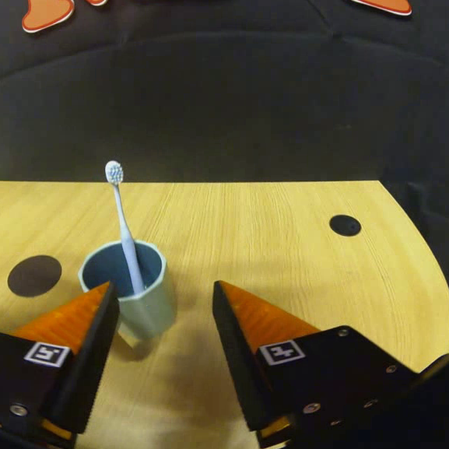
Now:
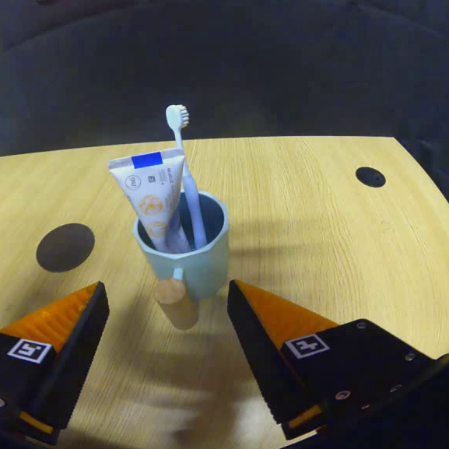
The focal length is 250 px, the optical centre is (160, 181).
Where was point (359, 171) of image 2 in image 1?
[334, 219]
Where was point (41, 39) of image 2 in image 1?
[31, 73]
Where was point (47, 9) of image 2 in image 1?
[36, 43]
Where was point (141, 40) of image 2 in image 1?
[121, 81]
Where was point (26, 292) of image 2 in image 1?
out of view
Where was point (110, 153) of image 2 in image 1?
[91, 190]
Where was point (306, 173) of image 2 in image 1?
[278, 221]
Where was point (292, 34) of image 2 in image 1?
[270, 76]
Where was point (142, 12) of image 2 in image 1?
[123, 53]
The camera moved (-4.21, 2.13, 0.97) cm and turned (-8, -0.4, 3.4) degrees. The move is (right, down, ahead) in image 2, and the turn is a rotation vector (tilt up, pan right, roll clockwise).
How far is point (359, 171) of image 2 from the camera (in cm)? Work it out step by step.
Same point in image 1: (334, 219)
Lens distortion: too large to triangulate
Depth ≈ 30.4 cm
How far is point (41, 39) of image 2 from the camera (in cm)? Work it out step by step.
Same point in image 1: (31, 73)
Lens distortion: too large to triangulate
Depth ≈ 34.4 cm
